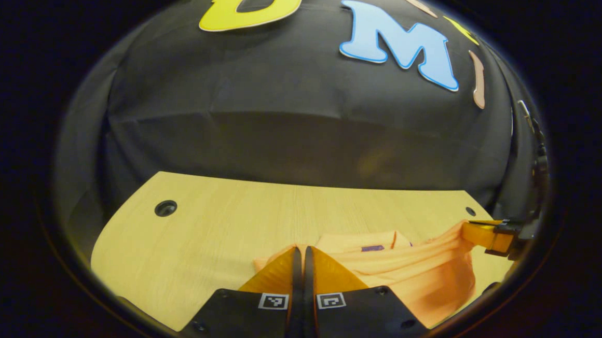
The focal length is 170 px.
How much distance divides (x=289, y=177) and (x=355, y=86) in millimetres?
304

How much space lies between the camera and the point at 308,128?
36.7 centimetres

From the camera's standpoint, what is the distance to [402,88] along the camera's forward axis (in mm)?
304

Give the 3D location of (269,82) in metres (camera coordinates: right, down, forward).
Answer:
(-0.072, -0.223, 0.322)

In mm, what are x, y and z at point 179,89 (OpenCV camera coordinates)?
(-333, -249, 312)

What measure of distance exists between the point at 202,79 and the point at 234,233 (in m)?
0.414

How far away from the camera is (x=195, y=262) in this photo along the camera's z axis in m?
0.178

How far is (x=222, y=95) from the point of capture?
1.086 feet

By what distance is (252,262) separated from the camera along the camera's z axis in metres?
0.204

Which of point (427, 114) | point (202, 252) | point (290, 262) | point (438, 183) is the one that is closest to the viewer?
point (290, 262)

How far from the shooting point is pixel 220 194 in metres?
0.340

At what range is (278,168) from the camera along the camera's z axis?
0.416 metres

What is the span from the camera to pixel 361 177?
0.424 m

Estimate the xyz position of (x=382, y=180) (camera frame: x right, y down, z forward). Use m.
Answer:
(0.231, 0.035, 0.428)

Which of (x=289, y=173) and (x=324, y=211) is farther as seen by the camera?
(x=289, y=173)

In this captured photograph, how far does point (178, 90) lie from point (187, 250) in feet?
1.445

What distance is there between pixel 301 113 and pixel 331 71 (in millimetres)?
134

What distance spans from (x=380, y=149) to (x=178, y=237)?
0.495 metres

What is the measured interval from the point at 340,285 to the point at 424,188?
539 mm

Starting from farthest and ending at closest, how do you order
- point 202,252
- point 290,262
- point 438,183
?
1. point 438,183
2. point 202,252
3. point 290,262

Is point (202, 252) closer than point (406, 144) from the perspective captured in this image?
Yes

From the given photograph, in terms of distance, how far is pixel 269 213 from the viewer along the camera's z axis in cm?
30.7
